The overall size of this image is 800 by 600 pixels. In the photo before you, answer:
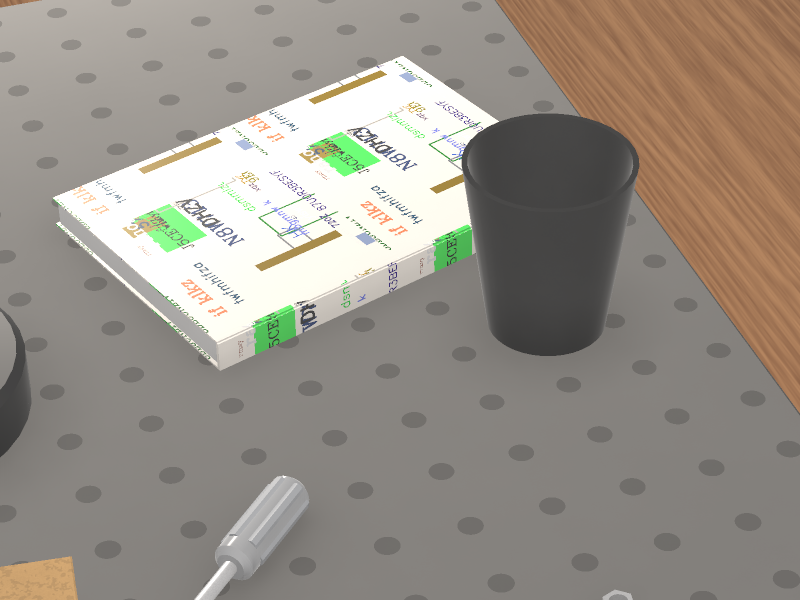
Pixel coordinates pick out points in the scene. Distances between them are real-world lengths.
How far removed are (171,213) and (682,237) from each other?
5.062ft

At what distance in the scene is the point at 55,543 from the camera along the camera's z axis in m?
1.12

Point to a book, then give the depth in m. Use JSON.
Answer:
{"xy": [289, 211], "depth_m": 1.303}

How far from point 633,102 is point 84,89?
1.65 metres

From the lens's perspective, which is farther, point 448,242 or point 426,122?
point 426,122

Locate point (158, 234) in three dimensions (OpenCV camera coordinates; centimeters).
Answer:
(-12.7, -3.4, 128.8)

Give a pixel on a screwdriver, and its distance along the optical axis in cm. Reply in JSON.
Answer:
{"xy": [257, 533], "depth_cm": 109.8}

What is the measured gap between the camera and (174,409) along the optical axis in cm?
120.0

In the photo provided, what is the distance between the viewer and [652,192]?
2854 mm

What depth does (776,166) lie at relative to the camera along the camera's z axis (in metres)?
2.89

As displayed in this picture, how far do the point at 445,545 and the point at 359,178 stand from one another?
277mm

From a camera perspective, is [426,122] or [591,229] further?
[426,122]

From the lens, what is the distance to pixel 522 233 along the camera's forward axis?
1173 mm

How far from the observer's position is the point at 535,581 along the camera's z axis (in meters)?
1.10

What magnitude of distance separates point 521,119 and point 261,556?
27.2 centimetres

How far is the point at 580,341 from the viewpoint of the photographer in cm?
122.8

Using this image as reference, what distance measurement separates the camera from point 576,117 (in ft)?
4.02

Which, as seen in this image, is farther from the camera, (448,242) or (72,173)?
(72,173)

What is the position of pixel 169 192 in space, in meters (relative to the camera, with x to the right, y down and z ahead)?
(-0.124, -0.058, 1.319)
